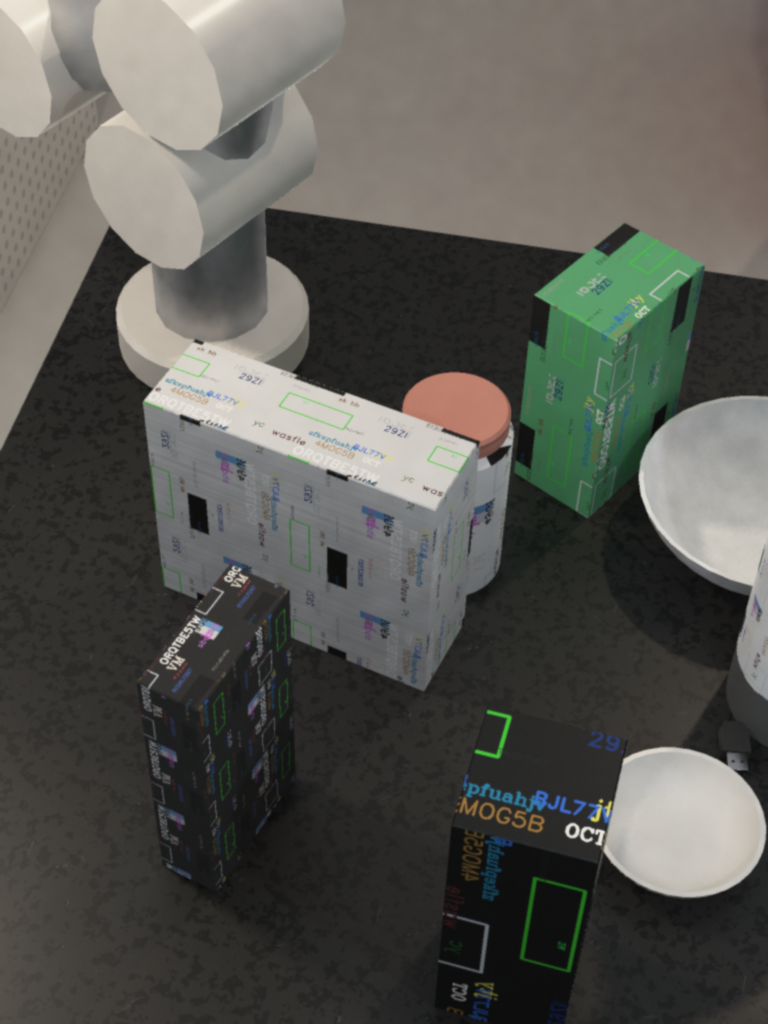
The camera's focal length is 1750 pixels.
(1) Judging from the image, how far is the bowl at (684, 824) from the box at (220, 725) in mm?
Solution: 296mm
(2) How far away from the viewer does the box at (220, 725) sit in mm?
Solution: 890mm
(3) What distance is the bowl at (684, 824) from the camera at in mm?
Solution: 1017mm
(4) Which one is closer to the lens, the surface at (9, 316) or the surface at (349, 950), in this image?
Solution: The surface at (349, 950)
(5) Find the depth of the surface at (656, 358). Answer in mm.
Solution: 1126mm
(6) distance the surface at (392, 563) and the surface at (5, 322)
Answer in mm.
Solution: 1578mm
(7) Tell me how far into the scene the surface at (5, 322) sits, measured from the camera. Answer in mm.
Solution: 2460mm
